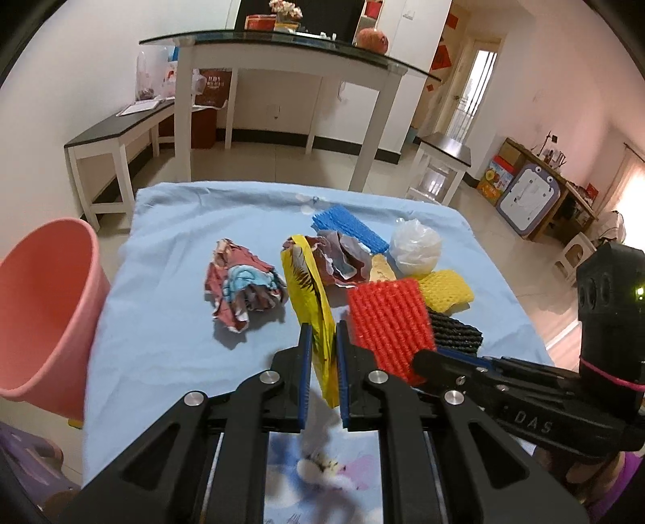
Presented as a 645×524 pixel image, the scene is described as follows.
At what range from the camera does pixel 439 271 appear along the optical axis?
283 mm

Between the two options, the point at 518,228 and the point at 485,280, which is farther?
the point at 518,228

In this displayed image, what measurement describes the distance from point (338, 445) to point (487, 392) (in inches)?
4.27

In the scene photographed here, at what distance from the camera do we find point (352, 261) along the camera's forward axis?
228mm

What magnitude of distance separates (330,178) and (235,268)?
57.37 inches

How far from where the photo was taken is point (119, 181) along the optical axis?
25.66 inches

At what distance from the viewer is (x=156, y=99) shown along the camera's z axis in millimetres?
931

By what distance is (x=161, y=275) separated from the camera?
201 millimetres

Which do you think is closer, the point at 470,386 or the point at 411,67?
the point at 470,386

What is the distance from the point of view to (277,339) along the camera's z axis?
7.63 inches

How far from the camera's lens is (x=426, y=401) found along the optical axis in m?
0.07

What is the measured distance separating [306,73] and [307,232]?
0.55 m

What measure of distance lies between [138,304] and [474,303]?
14.44 inches

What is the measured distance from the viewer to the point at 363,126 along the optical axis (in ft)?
5.77

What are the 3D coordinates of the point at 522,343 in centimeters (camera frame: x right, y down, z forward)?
(25.5, 10.0, 23.2)

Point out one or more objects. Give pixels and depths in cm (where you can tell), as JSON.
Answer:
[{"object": "pale blue cloth", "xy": [169, 250], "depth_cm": 22.0}, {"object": "yellow wrapper", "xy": [311, 298], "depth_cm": 12.3}, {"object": "pink bin", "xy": [44, 306]}, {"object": "counter", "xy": [169, 323], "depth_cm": 17.5}]

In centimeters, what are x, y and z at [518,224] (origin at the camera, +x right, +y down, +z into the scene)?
(189.0, -40.3, 185.0)

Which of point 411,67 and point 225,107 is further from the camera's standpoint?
point 225,107
